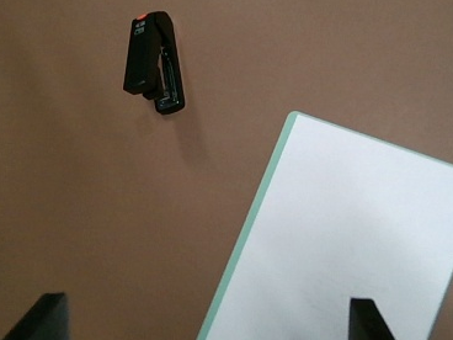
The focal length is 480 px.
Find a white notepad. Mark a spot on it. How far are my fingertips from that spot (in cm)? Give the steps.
Where the fingertips would meet: at (212, 308), depth ≈ 16.4 cm
White notepad: at (357, 216), depth ≈ 51.0 cm
Forward = object depth - fingertip depth = 51.0 - 16.4 = 34.6 cm
Right of the fingertips ≈ 13.2 cm
Down from the fingertips ≈ 2.7 cm
Total distance = sqrt(forward^2 + right^2 + down^2) = sqrt(34.6^2 + 13.2^2 + 2.7^2) = 37.1 cm
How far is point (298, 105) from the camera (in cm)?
56.3
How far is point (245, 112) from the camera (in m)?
0.585
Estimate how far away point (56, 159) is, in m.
0.674
